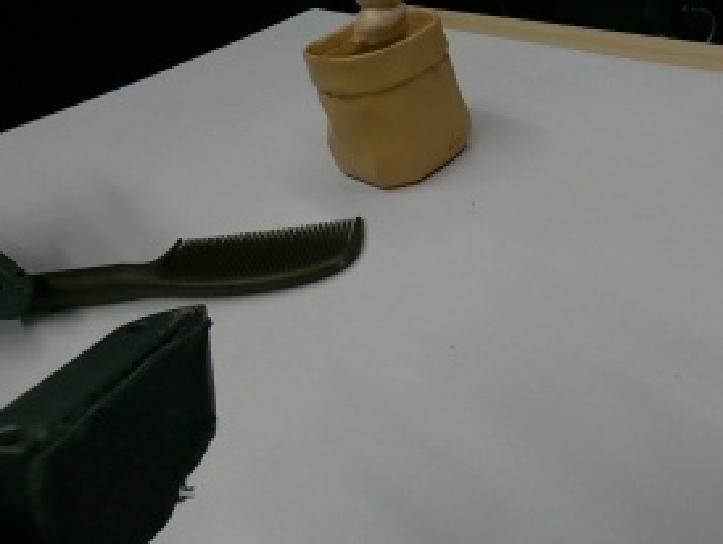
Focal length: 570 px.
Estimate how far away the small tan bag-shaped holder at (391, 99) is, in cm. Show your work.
Physical size ≈ 7.3 cm
Opposite edges: (376, 47), (412, 180)
Size in pixels = √((412 − 376)² + (180 − 47)²) = 138 px
Depth = focal length × physical size / size in pixels = 570 × 7.3 / 138 = 30.2 cm
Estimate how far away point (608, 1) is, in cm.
134.5
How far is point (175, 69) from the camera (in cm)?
58.7
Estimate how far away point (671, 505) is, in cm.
16.6
